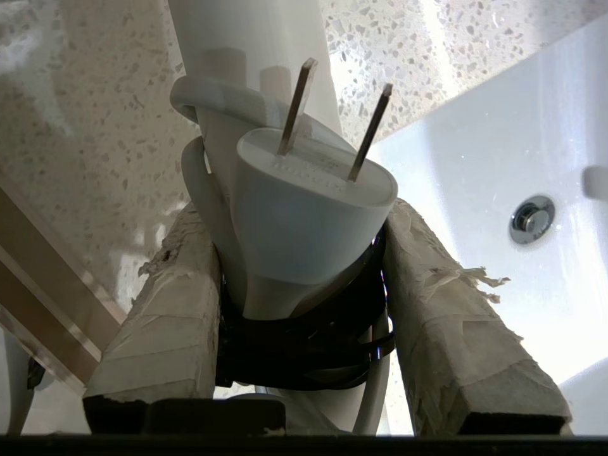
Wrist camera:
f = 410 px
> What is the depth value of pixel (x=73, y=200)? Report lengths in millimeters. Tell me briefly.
From where the picture was taken, pixel (x=73, y=200) is about 199 millimeters away.
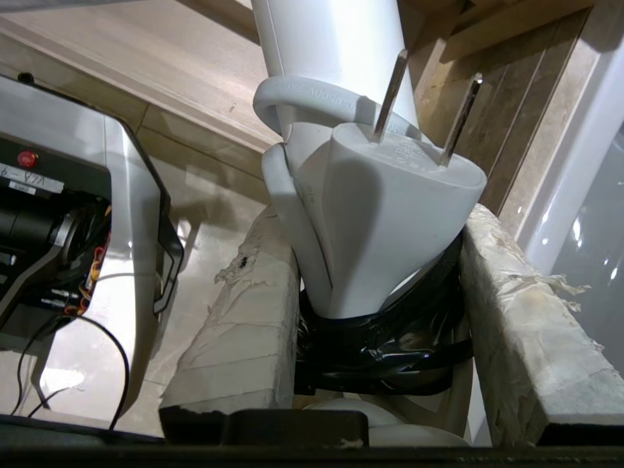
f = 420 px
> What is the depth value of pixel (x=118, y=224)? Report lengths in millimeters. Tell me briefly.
From where the picture was taken, pixel (x=118, y=224) is about 658 millimeters away.
